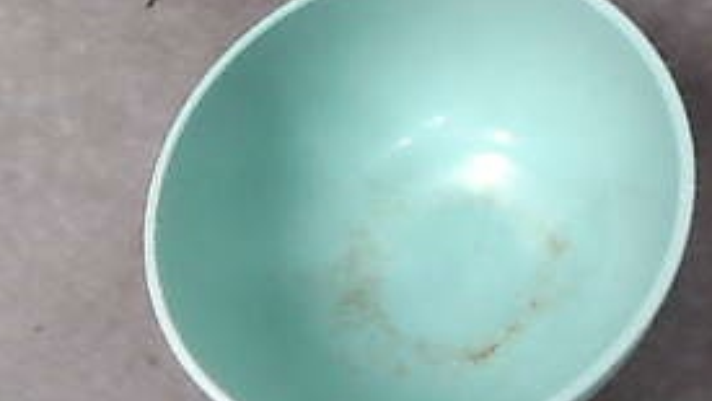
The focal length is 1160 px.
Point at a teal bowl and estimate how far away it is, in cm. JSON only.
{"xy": [418, 208], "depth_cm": 31.0}
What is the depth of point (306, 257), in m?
0.311
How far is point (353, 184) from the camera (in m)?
0.313
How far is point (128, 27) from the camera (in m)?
0.372
